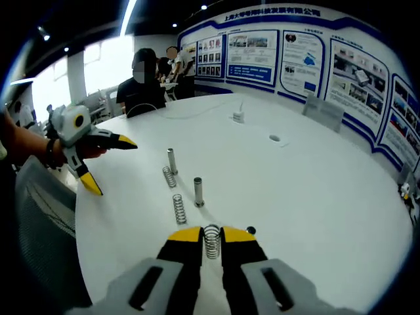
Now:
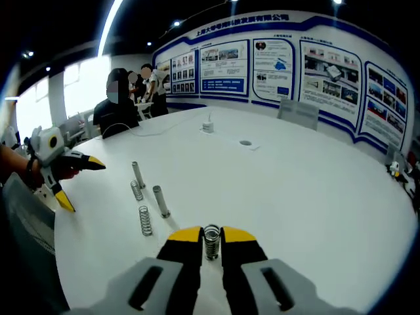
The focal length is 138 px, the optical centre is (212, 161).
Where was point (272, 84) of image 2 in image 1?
[299, 78]
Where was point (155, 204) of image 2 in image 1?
[190, 192]
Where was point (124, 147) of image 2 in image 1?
[151, 129]
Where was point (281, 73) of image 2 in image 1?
[309, 69]
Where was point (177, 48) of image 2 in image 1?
[204, 31]
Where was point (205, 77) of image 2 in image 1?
[232, 63]
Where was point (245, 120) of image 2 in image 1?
[273, 113]
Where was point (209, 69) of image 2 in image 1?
[237, 55]
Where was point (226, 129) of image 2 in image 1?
[255, 120]
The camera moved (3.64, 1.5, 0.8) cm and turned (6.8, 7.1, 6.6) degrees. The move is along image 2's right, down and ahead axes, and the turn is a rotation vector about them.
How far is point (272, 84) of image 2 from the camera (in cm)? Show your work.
Match in image 1: (299, 78)
Lens distortion: too large to triangulate
Depth: about 173.4 cm
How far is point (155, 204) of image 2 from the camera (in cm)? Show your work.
Match in image 1: (190, 192)
Lens distortion: too large to triangulate
Depth: about 22.1 cm
